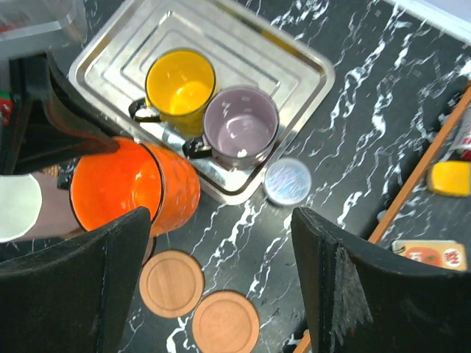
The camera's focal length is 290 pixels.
Suppose an object were set at the exact midpoint of the red-orange cup at (144,174) and the purple cup at (241,119). Would it show up left of the red-orange cup at (144,174) in the image?
no
If you stood in front of the camera facing into its lens, which hand would be on the side of the red-orange cup at (144,174): left or right?
right
